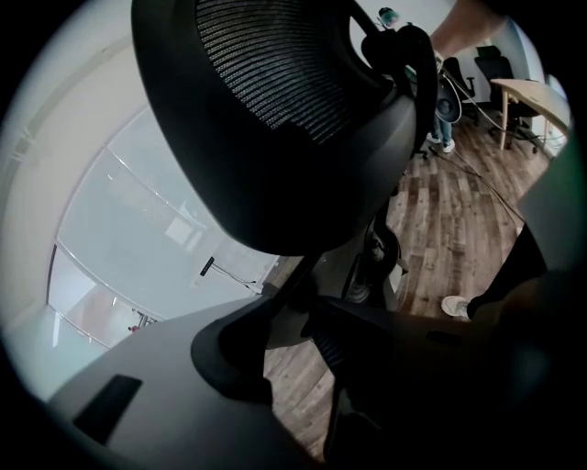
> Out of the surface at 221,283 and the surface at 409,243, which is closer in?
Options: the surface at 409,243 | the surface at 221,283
the surface at 409,243
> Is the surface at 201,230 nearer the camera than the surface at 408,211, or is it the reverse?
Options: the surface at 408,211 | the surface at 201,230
the surface at 408,211
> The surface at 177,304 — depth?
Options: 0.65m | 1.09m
1.09m
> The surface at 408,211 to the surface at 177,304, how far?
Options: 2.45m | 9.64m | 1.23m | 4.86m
2.45m
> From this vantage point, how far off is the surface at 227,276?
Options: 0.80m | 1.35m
1.35m
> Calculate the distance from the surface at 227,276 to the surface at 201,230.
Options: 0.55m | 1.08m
0.55m
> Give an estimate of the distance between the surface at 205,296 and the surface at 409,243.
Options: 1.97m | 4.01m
1.97m
